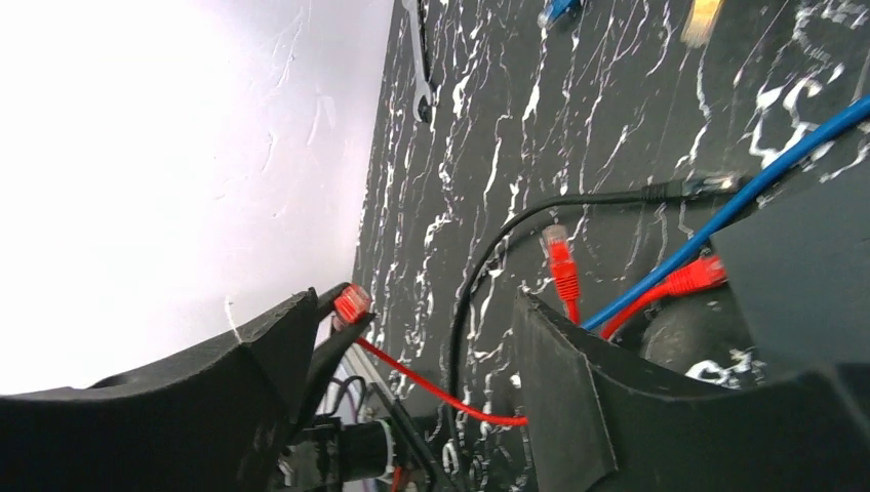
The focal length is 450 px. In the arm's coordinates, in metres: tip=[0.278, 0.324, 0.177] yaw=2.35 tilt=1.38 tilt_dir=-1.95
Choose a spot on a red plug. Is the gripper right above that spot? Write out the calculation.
Red plug: at (563, 267)
Spot straight below the gripper: (705, 318)
Offset right in the image ≈ -0.052 m
Offset up in the image ≈ 0.033 m
Image right, in the arm's axes = (cos(yaw), sin(yaw)) = (cos(2.35), sin(2.35)) = (-0.703, 0.711)
Image up, in the arm's axes = (-sin(yaw), cos(yaw)) = (-0.711, -0.703)
Move = offset right × image right + offset up × image up = -0.052 × (-0.703, 0.711) + 0.033 × (-0.711, -0.703) = (0.013, -0.060) m
New position = tip + move = (0.278, 0.324) + (0.013, -0.060) = (0.291, 0.264) m
Distance to move = √(0.013² + (-0.060)²) = 0.061 m
Lined up (within 0.02 m)? 0.061 ≥ 0.02, so no
